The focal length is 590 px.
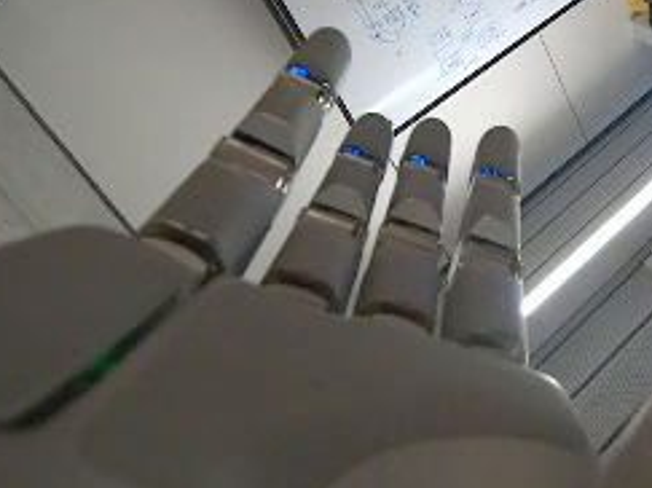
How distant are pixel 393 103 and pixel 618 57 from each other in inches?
50.38

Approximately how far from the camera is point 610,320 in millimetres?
1770

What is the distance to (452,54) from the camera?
2.180 metres

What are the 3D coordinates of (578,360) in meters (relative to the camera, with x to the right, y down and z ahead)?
(0.773, 0.345, 1.749)

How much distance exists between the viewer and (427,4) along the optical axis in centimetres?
211.3

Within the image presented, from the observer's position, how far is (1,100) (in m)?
2.067

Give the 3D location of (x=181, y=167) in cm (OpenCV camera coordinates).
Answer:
(-47.6, -26.1, 236.2)

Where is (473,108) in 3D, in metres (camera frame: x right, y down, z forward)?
(0.636, -0.546, 2.515)

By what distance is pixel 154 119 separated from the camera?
7.568ft

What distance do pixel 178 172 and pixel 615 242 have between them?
156.6 cm

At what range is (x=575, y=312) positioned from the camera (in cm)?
189.3

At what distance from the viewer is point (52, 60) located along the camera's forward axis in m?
2.219

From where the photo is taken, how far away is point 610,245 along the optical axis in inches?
73.60

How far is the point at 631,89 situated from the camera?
2645mm
